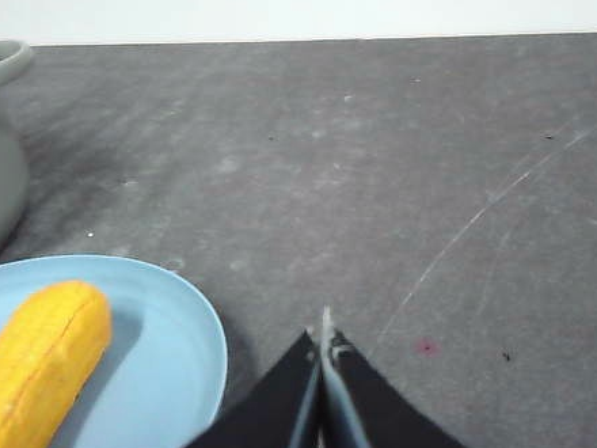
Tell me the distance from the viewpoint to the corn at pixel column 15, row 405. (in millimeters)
roughly 240 millimeters

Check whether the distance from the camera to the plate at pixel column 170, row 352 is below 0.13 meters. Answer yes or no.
no

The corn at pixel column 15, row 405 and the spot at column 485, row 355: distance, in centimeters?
roughly 20.4 centimeters

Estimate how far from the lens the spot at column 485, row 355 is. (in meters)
roughly 0.291 meters

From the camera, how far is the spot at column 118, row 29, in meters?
roughly 0.796 meters

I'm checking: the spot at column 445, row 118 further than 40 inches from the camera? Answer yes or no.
no

